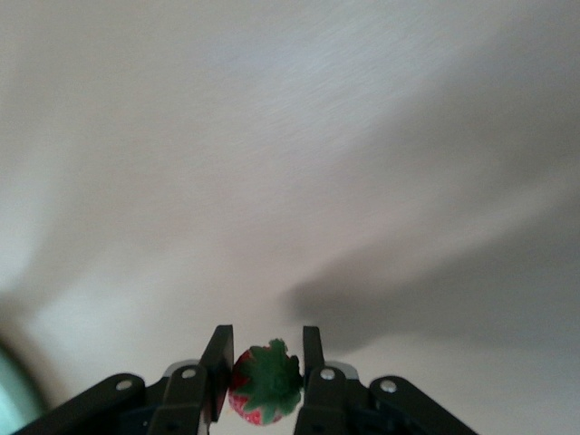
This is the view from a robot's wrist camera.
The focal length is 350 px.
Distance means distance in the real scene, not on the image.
- Distance, point (370, 378) to point (128, 256)?
- About 16.9 centimetres.
- Which is nearest the camera out of point (470, 232) and point (128, 256)?
- Point (470, 232).
- Where along the depth axis is point (370, 378), counting from the camera?
- About 18.7 centimetres.
- What is the distance between the camera and point (21, 385)?
- About 32.1 centimetres.
- i need the depth for point (482, 26)
- About 12.2 centimetres.
- Depth of point (561, 340) from the viewer?
- About 14.4 centimetres.
- Depth reading at point (288, 207)?
- About 17.4 centimetres.
